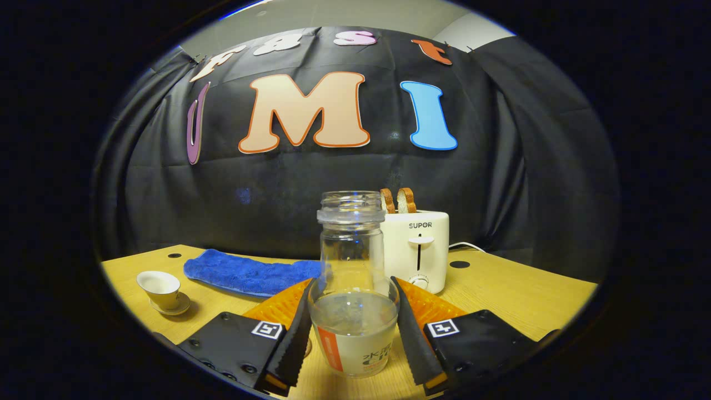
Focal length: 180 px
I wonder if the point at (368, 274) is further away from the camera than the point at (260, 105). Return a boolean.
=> False
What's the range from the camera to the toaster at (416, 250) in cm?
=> 26.4 centimeters.
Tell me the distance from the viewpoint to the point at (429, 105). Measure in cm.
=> 50.7 centimeters.
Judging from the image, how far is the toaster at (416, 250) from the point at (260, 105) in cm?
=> 65.0 centimeters.
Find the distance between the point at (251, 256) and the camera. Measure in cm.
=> 49.7 centimeters.
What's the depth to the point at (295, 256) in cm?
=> 51.0 centimeters.
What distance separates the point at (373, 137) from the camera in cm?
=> 49.4 centimeters.
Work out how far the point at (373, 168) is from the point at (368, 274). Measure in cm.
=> 43.8 centimeters.
